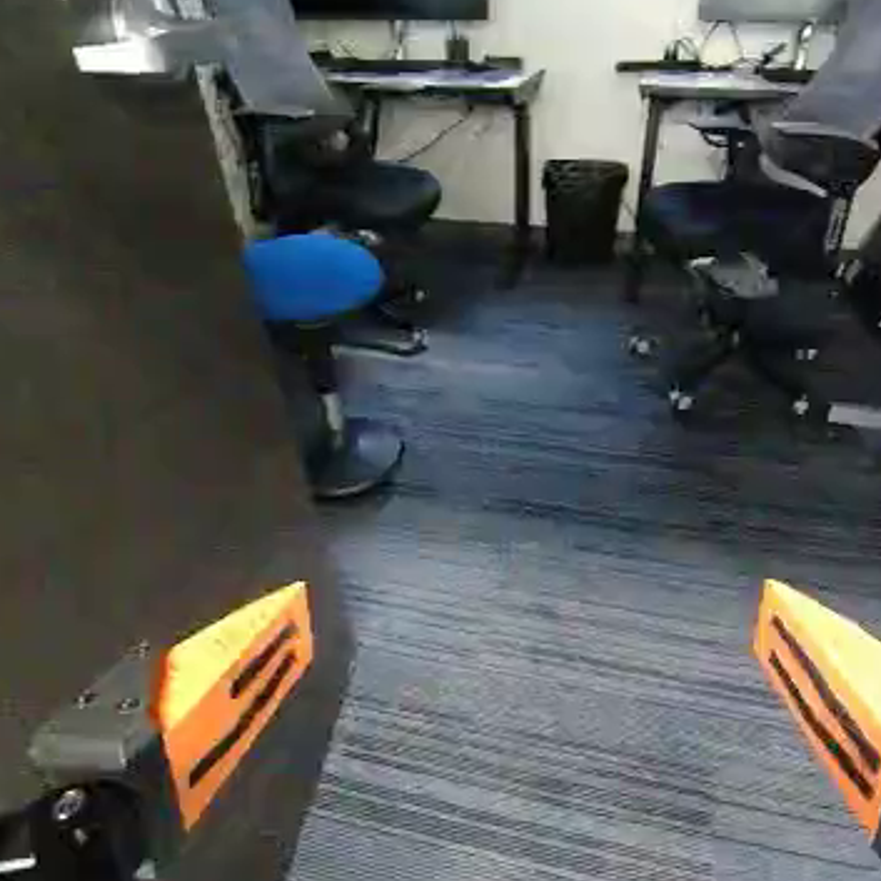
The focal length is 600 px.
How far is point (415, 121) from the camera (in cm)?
272.7
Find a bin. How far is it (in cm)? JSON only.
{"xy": [580, 213], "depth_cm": 260.0}
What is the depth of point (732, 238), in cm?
152.7
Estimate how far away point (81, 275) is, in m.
0.469
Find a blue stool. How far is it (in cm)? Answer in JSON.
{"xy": [315, 280], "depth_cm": 116.5}
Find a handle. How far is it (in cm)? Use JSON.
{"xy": [138, 41], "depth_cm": 43.6}
